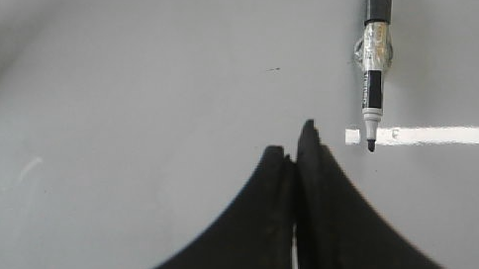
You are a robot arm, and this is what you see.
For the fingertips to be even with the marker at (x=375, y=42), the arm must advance 24.9 centimeters.
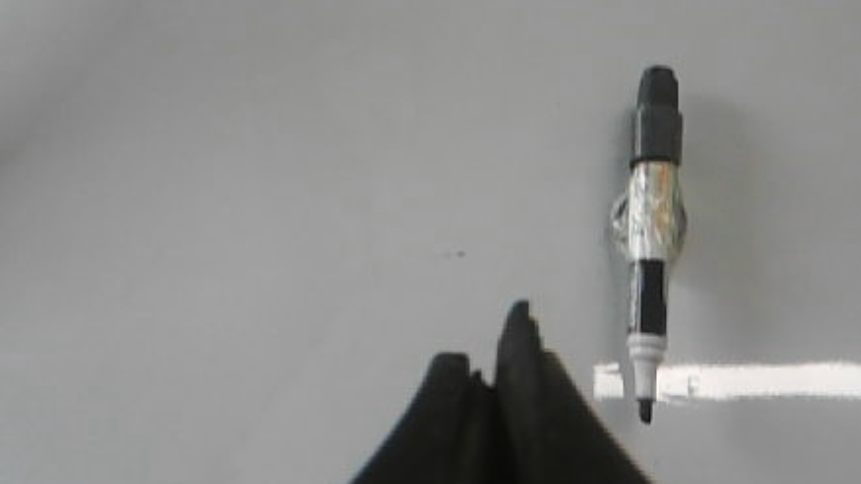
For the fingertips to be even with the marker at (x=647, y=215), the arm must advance 24.3 centimeters.
